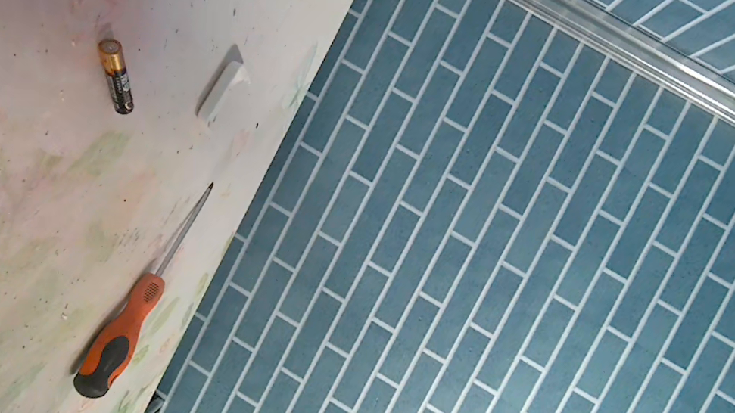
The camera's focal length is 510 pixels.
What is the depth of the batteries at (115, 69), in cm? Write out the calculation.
Real span ≈ 4.2 cm
Endpoints: (107, 39), (127, 113)
Span in the image = sqrt((127 - 107)^2 + (113 - 39)^2) = 77 px
Depth = focal length * real span / span in the image = 510 * 4.2 / 77 = 27.8 cm
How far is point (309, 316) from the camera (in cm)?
73.2
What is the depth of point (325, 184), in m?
0.73
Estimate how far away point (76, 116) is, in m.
0.26
